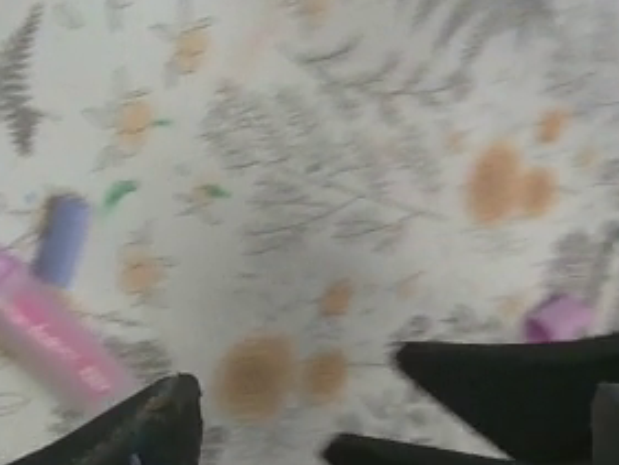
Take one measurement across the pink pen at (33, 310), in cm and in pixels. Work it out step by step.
Physical size ≈ 2.5 cm
Opposite edges: (0, 344), (53, 291)
Apparent size = sqrt((53 - 0)^2 + (344 - 291)^2) = 75 px
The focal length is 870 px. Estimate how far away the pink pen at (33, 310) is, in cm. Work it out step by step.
Depth = focal length * physical size / apparent size = 870 * 2.5 / 75 = 29.0 cm
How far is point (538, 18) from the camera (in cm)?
46.1
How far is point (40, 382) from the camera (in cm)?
31.4
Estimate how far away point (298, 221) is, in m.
0.38
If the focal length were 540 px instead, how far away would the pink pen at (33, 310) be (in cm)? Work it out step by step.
Depth = focal length * physical size / apparent size = 540 * 2.5 / 75 = 18.0 cm
